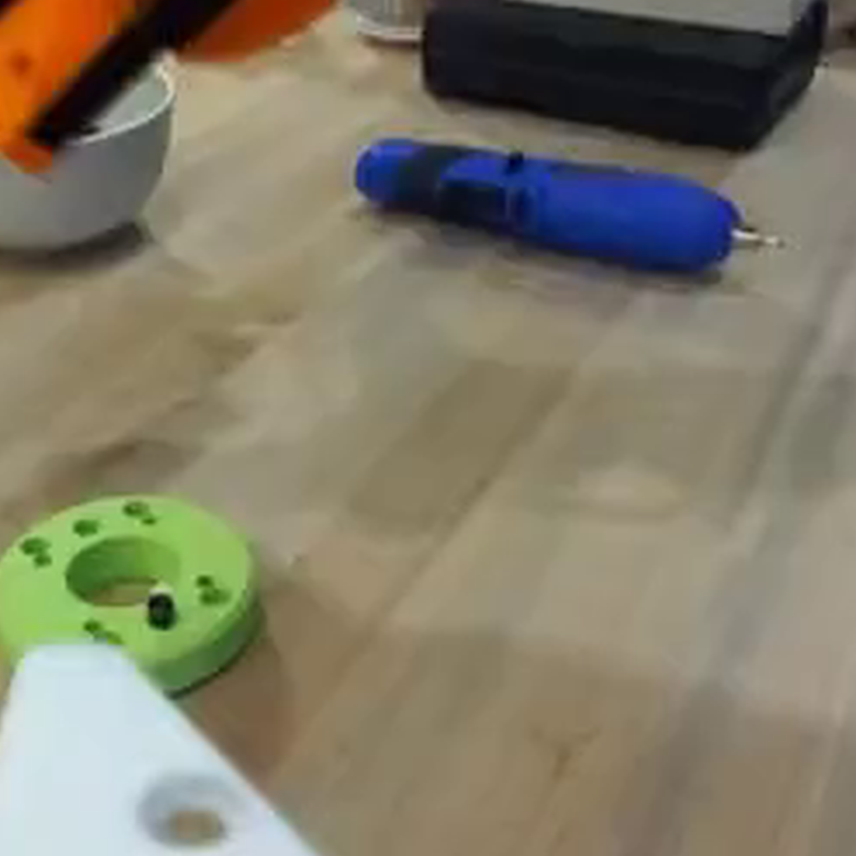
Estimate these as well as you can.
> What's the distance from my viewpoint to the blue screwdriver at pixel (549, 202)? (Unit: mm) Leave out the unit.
640
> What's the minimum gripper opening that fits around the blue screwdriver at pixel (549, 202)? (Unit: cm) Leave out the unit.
4.5
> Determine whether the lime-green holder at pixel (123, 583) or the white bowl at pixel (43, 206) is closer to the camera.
lime-green holder
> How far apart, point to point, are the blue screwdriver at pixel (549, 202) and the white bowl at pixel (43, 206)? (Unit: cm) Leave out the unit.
25.2
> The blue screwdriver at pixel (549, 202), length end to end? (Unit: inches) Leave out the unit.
8.2
